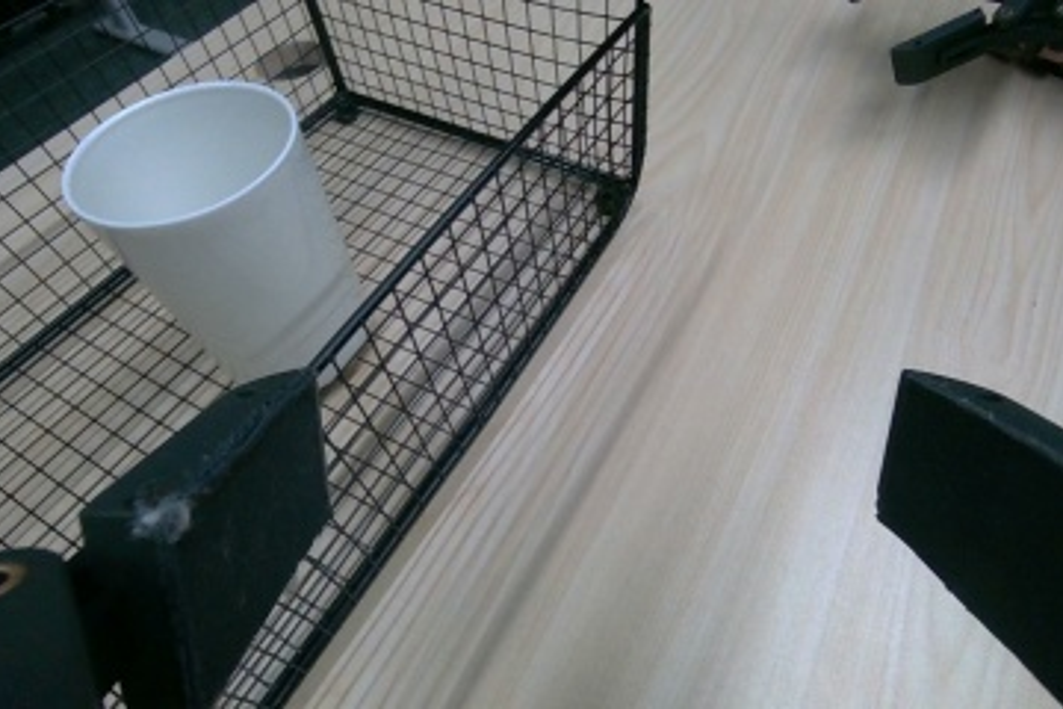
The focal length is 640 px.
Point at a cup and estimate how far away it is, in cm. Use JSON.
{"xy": [193, 178], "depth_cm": 23.9}
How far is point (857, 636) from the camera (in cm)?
21.0
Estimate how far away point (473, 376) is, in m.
0.27
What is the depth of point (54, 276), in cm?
32.0
